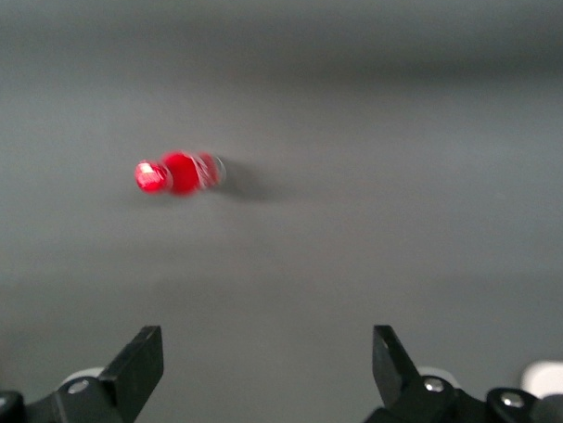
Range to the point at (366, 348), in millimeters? 546 millimeters
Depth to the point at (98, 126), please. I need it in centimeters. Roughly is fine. 53 centimeters
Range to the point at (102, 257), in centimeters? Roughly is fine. 55 centimeters
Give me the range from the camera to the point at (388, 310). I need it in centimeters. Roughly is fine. 54 centimeters
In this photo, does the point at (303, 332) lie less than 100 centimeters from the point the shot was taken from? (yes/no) yes
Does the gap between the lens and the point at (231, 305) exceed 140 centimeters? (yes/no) no
